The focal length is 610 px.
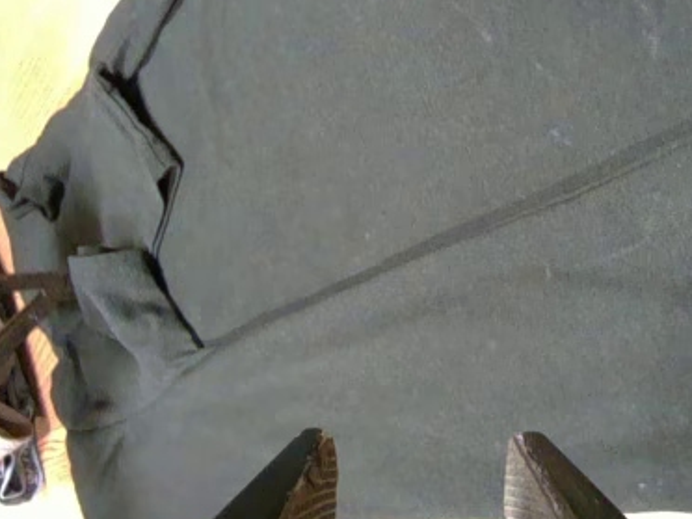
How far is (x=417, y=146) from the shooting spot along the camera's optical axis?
0.845 feet

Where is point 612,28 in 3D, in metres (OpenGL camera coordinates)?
(0.091, 0.078, -0.193)

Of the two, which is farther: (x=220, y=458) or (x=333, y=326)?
(x=220, y=458)

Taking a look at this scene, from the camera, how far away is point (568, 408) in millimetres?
228

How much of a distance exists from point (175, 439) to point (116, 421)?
0.274 feet

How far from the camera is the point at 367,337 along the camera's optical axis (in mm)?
297

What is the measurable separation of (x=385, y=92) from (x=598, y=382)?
0.150 meters

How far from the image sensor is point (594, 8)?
0.196 meters

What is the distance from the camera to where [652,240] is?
19.5 centimetres

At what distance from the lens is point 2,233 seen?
1.984ft

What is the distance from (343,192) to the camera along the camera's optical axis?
293mm

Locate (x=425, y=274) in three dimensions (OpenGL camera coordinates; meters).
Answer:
(0.036, -0.007, -0.267)

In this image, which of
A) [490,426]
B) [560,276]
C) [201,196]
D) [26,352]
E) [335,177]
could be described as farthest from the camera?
[26,352]

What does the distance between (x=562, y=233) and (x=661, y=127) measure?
51 millimetres

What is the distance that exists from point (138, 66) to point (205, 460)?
26.2 centimetres

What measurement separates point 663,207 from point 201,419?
323mm

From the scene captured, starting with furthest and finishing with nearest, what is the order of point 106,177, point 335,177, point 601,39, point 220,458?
point 106,177 > point 220,458 > point 335,177 > point 601,39

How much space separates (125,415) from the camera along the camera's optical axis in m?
0.489

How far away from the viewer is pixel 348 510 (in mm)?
320

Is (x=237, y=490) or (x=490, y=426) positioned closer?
(x=490, y=426)

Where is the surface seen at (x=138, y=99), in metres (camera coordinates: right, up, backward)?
(-0.132, 0.104, -0.405)

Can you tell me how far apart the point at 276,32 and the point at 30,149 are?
0.307 metres

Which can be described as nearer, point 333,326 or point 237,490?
point 333,326
